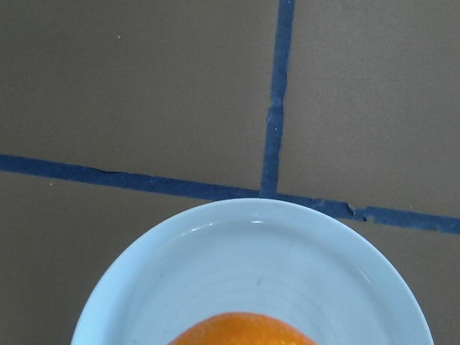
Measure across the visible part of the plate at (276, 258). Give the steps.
True size ≈ 17.0 cm
Edge pixels: (87, 301), (416, 301)
Size in pixels = 416 − 87 = 329 px
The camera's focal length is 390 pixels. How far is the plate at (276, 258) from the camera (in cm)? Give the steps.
Depth = focal length × true size / size in pixels = 390 × 17.0 / 329 = 20.2 cm
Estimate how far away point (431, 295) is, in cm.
22.1
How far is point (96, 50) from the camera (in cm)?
24.1
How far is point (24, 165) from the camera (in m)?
0.228
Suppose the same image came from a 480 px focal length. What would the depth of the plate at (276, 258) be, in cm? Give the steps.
Depth = focal length × true size / size in pixels = 480 × 17.0 / 329 = 24.8 cm
